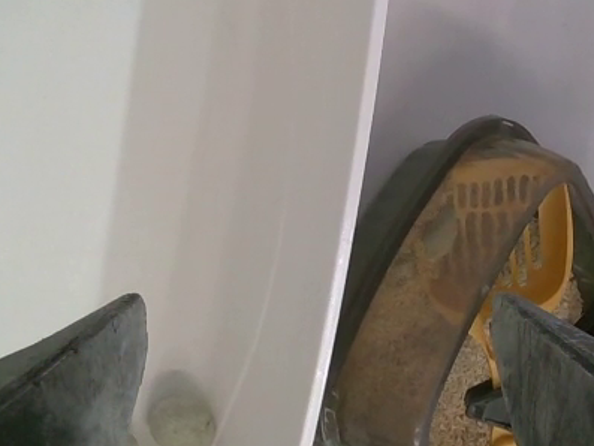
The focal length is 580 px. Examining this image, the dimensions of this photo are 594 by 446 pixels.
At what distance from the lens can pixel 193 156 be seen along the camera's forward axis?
326mm

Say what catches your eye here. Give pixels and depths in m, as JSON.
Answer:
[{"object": "litter box", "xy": [389, 324], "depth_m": 0.328}]

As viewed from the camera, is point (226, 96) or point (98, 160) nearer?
point (98, 160)

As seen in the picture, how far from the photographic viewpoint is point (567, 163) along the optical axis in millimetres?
347

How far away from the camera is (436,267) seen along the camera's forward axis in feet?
1.08

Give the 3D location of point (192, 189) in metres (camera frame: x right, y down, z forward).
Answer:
(-0.058, -0.019, 0.329)

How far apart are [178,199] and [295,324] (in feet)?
0.31

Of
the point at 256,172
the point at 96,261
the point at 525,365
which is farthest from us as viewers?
the point at 256,172

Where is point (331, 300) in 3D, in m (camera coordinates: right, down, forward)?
(0.017, 0.037, 0.282)

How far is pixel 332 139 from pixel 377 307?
10.7 centimetres

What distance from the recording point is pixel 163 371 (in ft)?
1.10

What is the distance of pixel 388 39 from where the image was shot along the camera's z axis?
15.48 inches

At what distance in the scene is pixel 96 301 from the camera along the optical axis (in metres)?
0.31

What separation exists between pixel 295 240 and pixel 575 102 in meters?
0.37

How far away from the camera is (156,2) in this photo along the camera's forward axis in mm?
302

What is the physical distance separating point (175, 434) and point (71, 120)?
176mm

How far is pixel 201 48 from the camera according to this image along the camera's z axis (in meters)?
0.32

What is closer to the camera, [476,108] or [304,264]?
[304,264]
